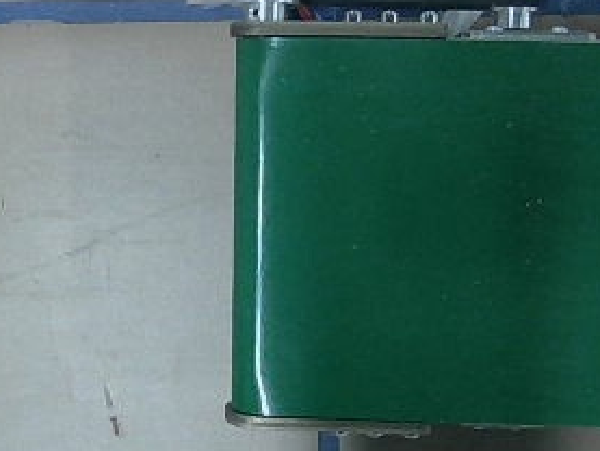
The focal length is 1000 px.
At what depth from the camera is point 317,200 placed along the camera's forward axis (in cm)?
38.8

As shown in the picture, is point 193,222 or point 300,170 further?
point 193,222

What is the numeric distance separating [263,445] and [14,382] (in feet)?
0.403

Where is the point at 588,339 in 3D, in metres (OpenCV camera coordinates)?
(0.112, 0.044, 0.395)

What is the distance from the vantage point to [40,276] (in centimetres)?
46.6

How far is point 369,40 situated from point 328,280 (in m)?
0.093

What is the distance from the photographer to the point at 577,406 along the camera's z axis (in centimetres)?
39.8

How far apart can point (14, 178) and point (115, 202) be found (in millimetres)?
48

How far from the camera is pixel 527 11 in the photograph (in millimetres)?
410

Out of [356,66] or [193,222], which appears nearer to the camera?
[356,66]

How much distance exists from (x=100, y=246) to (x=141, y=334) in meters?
0.046

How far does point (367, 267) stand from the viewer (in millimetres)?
392

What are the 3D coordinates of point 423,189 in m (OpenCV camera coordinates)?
(0.047, -0.014, 0.388)

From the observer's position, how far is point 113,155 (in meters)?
0.459

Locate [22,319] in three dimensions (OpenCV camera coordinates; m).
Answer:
(-0.131, 0.045, 0.469)

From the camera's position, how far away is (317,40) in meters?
0.380

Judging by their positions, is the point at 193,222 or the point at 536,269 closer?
the point at 536,269

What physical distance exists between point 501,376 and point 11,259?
22.9cm

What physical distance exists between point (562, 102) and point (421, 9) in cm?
6.9

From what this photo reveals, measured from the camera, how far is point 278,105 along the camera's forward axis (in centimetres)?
38.3

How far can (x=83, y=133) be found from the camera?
45.8 cm
